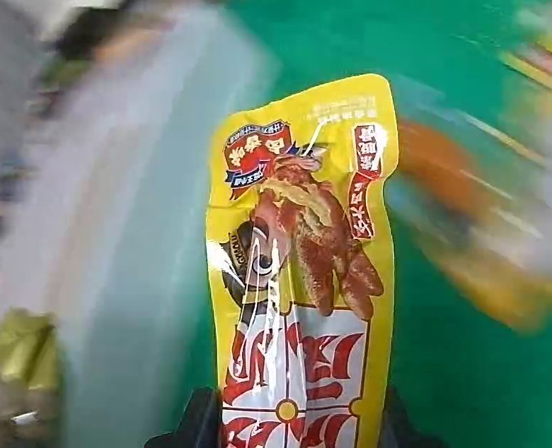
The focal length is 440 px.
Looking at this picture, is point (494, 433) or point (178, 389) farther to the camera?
point (178, 389)

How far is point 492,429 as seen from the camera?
0.179 meters

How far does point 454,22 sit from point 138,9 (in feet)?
4.462

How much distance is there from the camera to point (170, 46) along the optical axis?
1.345ft

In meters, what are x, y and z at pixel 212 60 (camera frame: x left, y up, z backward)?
(0.066, 0.172, -0.429)

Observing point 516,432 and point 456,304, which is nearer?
point 516,432

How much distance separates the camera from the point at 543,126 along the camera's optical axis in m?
0.232

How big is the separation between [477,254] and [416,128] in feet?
0.363

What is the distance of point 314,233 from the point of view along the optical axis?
109 mm

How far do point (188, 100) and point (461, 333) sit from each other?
32.0 centimetres

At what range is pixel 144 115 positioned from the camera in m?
0.385

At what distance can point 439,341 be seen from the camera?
0.720 feet

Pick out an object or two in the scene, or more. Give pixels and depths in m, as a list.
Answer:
- yellow pouch (304, 343): 0.101 m

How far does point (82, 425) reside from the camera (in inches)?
11.88

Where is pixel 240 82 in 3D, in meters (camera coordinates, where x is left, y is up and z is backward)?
(0.038, 0.155, -0.457)

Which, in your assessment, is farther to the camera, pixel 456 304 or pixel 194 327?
pixel 194 327

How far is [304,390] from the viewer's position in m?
0.098

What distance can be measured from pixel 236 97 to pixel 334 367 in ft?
1.296
